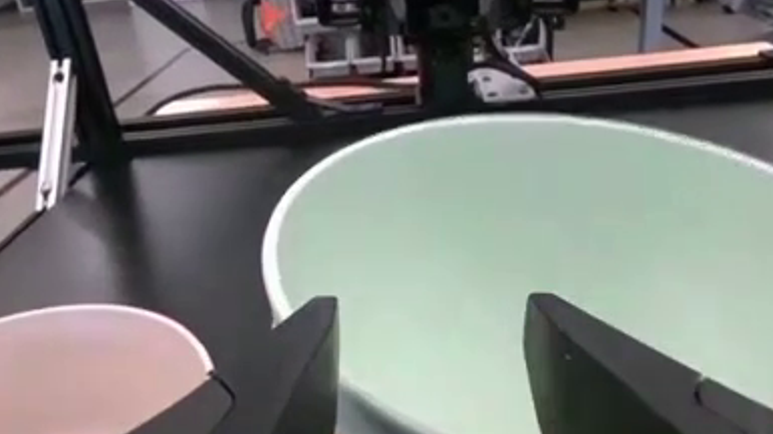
Quick check: fingertips to the mint green bowl located at (466, 213), along the approach axis, how far (inches)? Round it.
4 inches
Does the direction the gripper faces take it within 0.65 inches of the mint green bowl located at (466, 213)?
no
